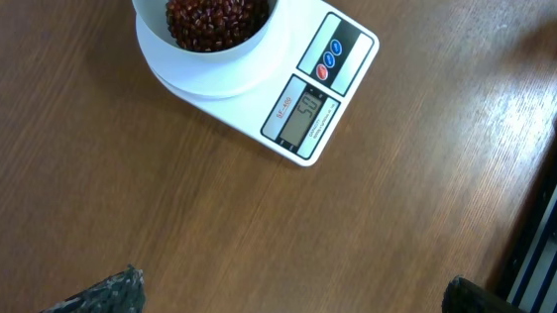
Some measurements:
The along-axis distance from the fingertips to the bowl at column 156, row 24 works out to 0.229 m.
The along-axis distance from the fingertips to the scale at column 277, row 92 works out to 0.248 m.
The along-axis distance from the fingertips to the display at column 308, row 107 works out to 0.246 m.
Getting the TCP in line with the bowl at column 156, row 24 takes 0.120 m left and 0.071 m up.
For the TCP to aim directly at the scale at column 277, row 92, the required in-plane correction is 0.021 m left and 0.010 m up.
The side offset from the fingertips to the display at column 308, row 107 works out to 0.010 m right.
